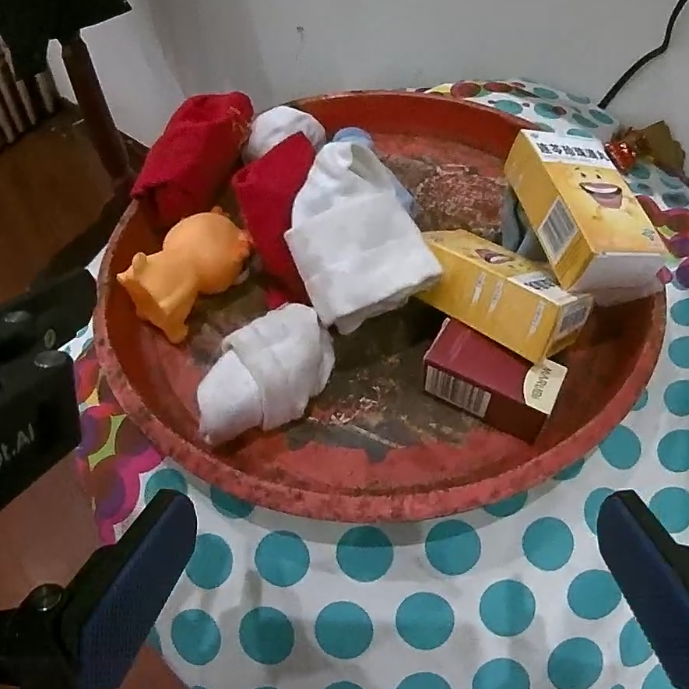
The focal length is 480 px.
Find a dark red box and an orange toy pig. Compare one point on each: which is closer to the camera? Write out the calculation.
Dark red box: pixel (474, 374), depth ~ 21.0 cm
Orange toy pig: pixel (202, 258), depth ~ 24.1 cm
Depths: 21.0 < 24.1
Closer: dark red box
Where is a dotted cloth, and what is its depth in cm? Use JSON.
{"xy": [461, 676], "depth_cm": 16.4}
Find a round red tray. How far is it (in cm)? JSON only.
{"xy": [374, 448], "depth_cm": 22.2}
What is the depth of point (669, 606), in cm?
7.0
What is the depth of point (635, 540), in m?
0.09
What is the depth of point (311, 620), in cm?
17.7
